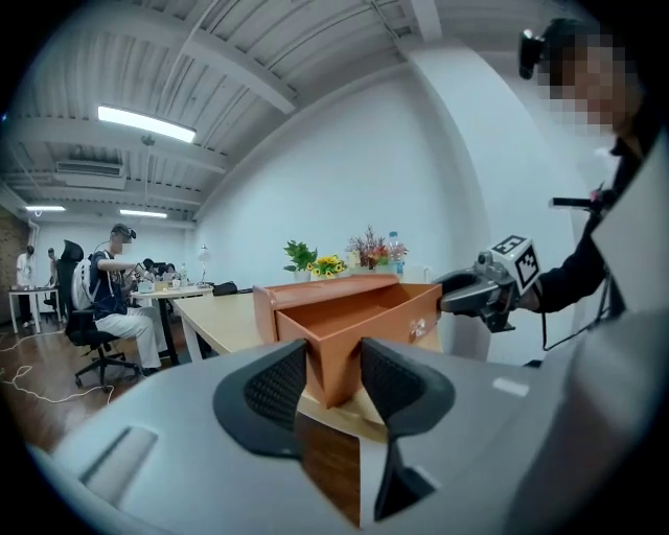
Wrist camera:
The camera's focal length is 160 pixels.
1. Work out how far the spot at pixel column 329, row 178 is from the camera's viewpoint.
52.1 in
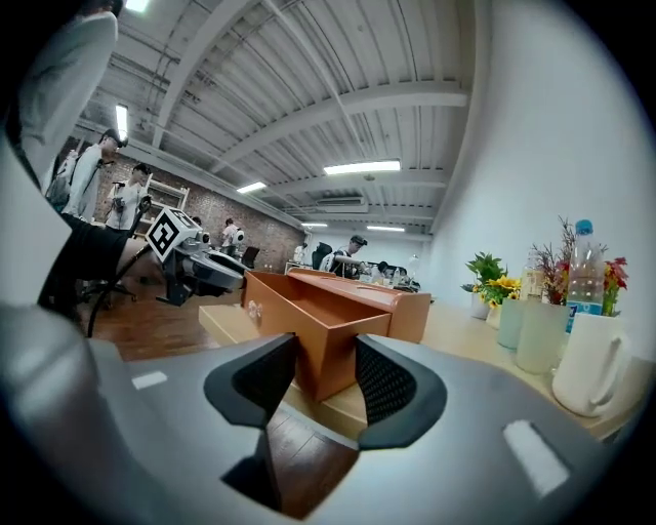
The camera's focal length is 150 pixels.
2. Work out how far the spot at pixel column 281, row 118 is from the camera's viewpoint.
76.6 in
